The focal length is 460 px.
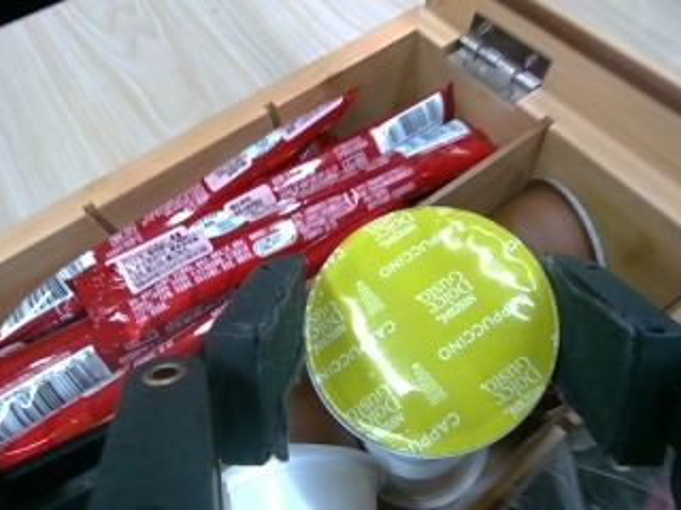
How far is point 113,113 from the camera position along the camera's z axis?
0.958 ft

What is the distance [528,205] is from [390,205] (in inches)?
1.96

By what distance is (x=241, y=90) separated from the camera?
288 mm

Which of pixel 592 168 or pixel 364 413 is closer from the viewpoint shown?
pixel 364 413

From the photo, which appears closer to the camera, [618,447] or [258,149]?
[618,447]

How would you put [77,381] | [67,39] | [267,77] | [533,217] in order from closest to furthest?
[77,381] → [533,217] → [267,77] → [67,39]

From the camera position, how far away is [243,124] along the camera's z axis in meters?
0.168

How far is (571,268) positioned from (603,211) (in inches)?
3.14

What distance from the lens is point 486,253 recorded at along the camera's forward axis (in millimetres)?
85

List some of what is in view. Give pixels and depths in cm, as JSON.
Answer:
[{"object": "white capsule", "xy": [305, 479], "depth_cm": 12.2}, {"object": "yellow-green foil lid", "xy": [433, 328], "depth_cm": 8.2}]

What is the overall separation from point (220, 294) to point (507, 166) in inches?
4.01

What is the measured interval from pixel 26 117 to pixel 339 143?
0.237 meters

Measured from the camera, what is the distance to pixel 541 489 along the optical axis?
0.109 metres

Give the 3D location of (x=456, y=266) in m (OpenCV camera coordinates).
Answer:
(0.022, 0.002, 0.085)

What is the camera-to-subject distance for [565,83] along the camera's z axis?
0.152 meters

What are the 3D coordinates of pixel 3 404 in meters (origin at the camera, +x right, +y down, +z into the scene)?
(-0.088, 0.039, 0.129)

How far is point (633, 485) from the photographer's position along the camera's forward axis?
9.0 cm

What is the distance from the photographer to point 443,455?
3.02 inches
